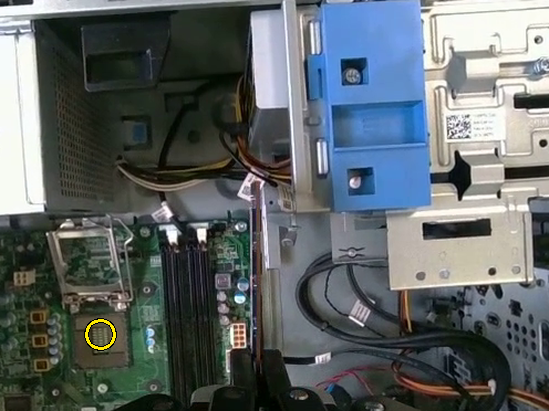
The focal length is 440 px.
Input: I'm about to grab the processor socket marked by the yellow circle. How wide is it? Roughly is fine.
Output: 4 cm
